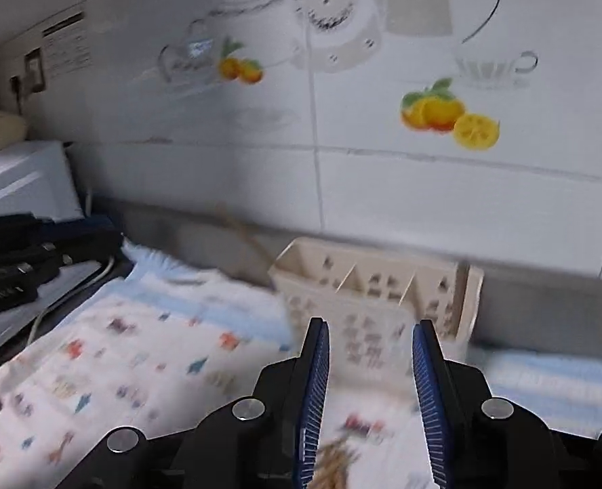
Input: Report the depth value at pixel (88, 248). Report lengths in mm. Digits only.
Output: 231
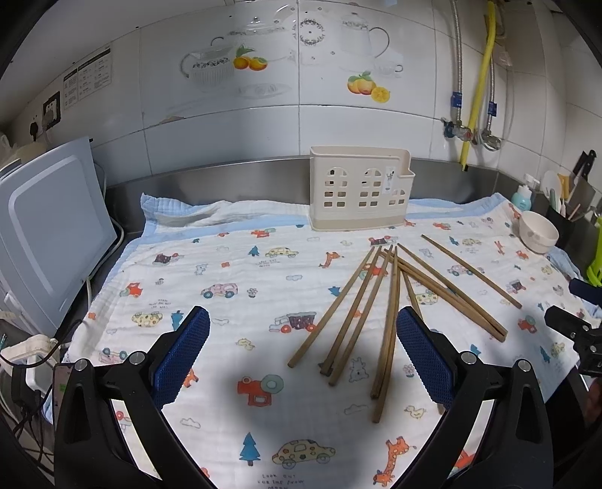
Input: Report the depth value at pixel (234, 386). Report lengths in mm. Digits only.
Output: 185
